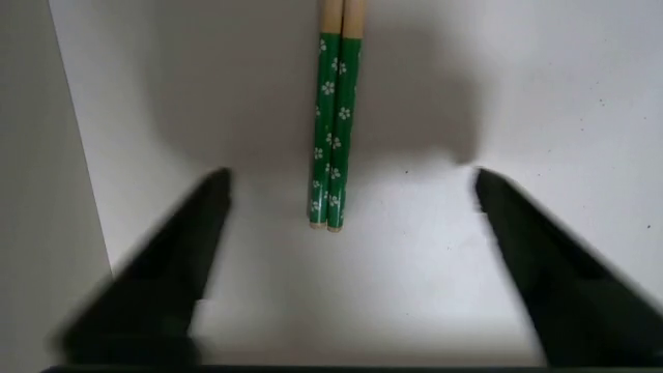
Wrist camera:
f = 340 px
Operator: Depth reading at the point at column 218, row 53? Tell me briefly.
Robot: 128 millimetres.
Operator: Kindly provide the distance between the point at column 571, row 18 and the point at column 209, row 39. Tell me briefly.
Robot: Best guess: 135 millimetres.
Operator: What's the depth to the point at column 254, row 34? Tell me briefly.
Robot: 126 millimetres or so.
